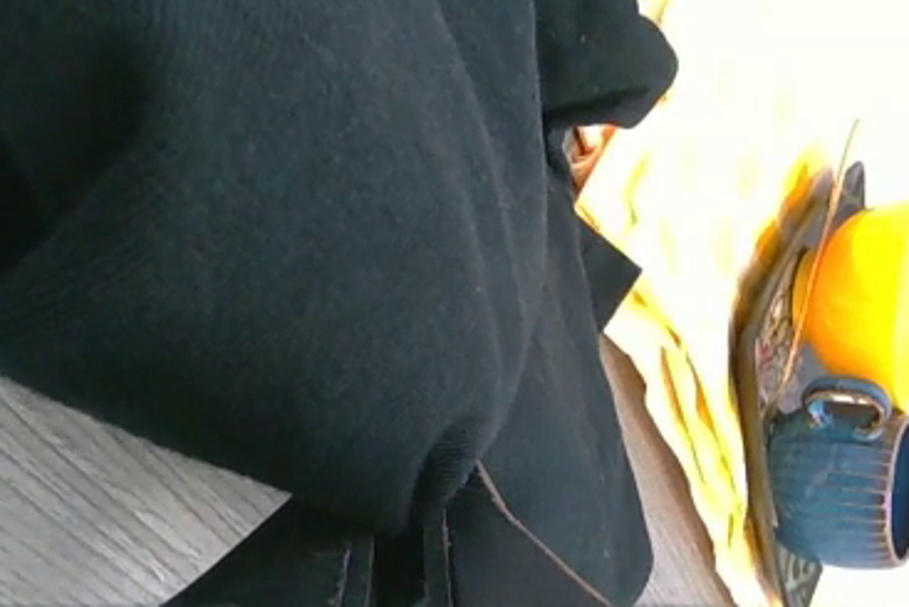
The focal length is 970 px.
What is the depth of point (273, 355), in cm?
10.1
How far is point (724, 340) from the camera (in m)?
0.427
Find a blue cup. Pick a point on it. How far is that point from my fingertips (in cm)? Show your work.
Where the fingertips would meet: pixel (401, 450), depth ≈ 14.9 cm
Blue cup: pixel (843, 457), depth ≈ 46.5 cm
Forward = object depth - fingertip depth = 46.5 - 14.9 = 31.6 cm
Right of the fingertips ≈ 20.7 cm
Down from the fingertips ≈ 4.2 cm
Straight-line distance = √(forward² + right² + down²) = √(31.6² + 20.7² + 4.2²) = 38.0 cm
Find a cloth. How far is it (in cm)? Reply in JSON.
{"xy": [689, 192], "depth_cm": 39.7}
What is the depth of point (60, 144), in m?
0.102
